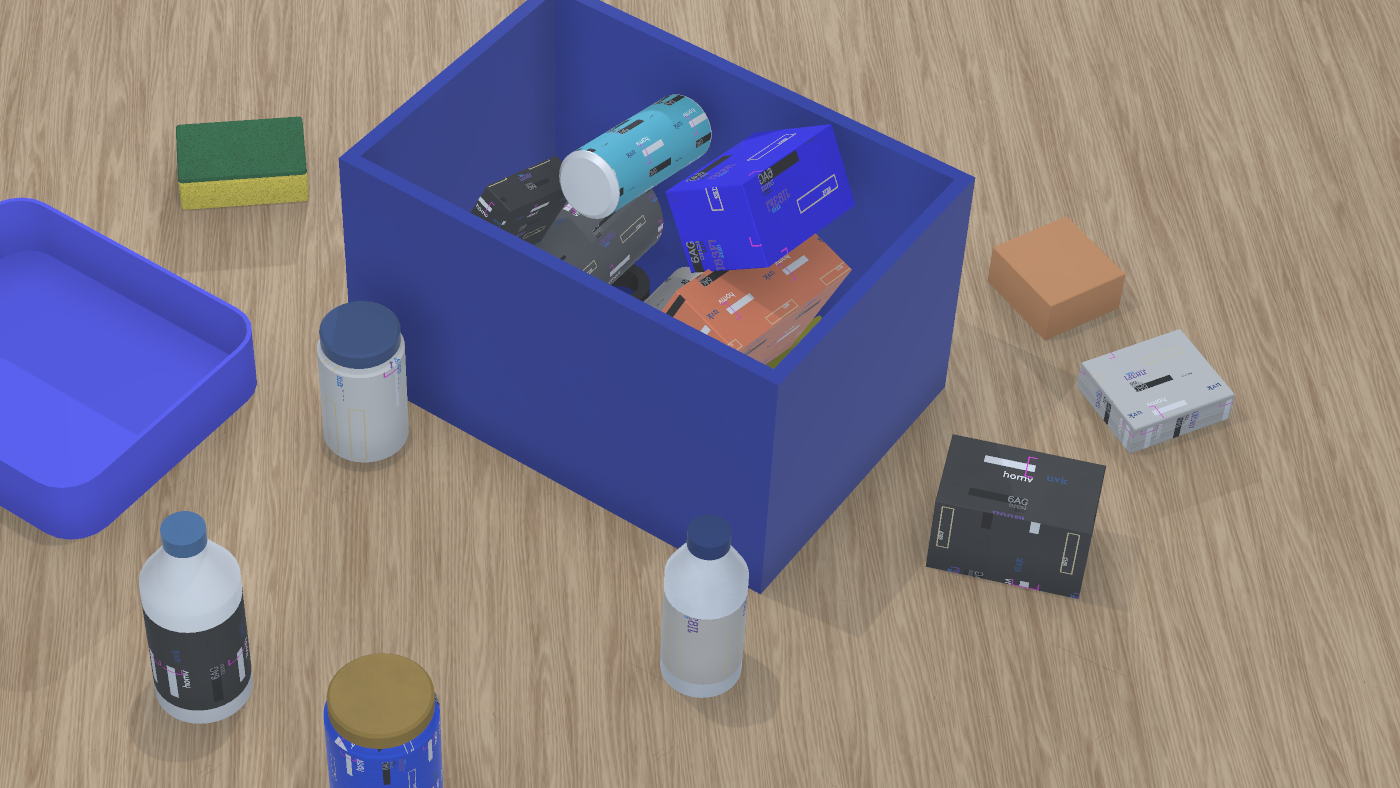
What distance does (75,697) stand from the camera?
6.669 ft

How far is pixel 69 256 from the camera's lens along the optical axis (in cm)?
231.5

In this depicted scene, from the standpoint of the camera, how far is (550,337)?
6.830ft

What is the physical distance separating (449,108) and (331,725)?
20.51 inches

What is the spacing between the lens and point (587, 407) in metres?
2.11

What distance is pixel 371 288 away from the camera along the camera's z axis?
85.72 inches

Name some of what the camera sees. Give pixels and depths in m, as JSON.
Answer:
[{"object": "bottle", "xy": [195, 623], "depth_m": 1.943}, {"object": "jar", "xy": [383, 725], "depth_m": 1.873}]

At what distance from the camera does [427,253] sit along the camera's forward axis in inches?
82.99

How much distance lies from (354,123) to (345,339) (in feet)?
1.28

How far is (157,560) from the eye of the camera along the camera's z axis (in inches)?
76.35

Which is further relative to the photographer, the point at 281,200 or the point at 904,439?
the point at 281,200

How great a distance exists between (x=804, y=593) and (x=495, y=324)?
0.30 metres

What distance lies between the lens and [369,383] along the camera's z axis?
212.6cm

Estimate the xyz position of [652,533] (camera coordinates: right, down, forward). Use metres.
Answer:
(-0.035, 0.103, 2.155)

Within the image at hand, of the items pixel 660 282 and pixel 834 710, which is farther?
pixel 660 282

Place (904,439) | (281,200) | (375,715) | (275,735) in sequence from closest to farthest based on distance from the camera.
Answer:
(375,715) < (275,735) < (904,439) < (281,200)

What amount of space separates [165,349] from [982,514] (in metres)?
0.65

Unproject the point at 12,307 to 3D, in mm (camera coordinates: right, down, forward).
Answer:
(-539, -68, 2289)
